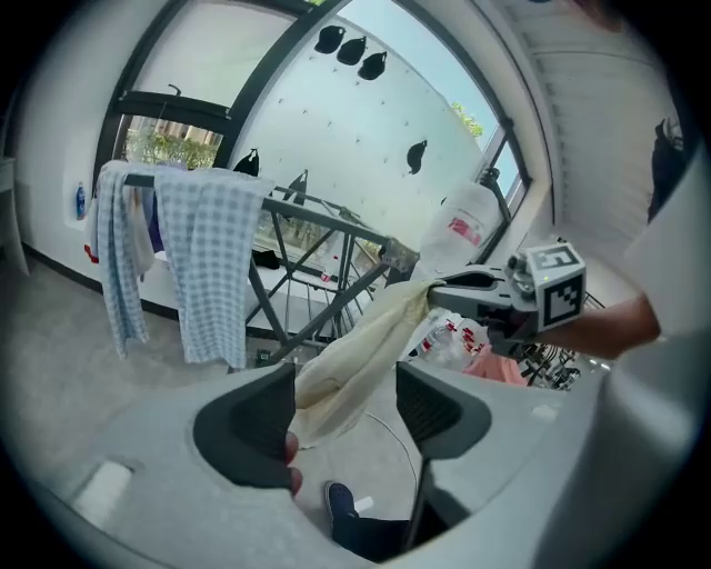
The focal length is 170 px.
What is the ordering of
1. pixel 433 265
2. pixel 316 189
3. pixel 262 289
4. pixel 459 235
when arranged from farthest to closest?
pixel 316 189, pixel 433 265, pixel 459 235, pixel 262 289

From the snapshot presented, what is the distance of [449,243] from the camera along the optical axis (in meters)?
0.669

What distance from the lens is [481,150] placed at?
103.9 cm

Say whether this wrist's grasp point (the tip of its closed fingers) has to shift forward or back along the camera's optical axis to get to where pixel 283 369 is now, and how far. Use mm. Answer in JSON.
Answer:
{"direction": "back", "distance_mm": 32}

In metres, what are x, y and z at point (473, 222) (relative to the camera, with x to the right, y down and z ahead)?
(0.534, -0.262, 0.609)

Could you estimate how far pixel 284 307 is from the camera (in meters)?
0.889

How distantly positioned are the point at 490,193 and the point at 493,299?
74.3cm

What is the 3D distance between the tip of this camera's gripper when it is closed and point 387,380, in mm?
1263

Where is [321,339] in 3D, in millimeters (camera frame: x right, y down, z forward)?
(-203, 395, 1130)

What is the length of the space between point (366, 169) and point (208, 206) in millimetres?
1010

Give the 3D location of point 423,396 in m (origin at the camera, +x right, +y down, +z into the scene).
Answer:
(0.033, 0.051, 0.064)

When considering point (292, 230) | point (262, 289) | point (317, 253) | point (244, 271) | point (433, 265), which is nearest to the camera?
point (244, 271)

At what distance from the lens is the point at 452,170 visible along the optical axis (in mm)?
1089

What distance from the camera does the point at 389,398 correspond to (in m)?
1.019

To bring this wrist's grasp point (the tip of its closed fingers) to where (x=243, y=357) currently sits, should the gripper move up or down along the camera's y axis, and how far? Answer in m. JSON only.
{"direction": "down", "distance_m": 0.120}

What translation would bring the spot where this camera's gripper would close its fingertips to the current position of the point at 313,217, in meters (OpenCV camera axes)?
(-0.066, -0.158, 0.144)

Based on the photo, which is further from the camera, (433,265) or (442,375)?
(433,265)

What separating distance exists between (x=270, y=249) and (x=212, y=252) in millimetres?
903

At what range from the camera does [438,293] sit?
18.9 centimetres

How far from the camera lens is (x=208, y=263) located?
8.93 inches

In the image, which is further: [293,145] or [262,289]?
[293,145]

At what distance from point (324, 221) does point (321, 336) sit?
978mm

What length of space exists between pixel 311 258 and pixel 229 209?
100.2 cm

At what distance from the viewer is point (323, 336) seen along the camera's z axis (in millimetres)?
1125

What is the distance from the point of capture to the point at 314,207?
3.206 ft

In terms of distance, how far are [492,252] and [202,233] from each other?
2550mm
